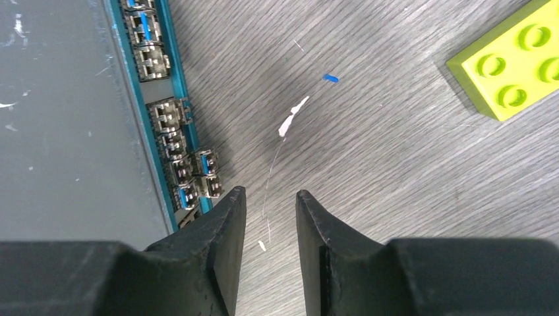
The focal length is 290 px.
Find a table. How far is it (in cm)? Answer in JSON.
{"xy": [396, 164], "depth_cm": 15.4}
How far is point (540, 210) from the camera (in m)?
0.149
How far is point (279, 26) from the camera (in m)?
0.141
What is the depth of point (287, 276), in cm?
19.3
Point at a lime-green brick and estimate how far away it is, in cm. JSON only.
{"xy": [513, 73], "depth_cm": 11.5}
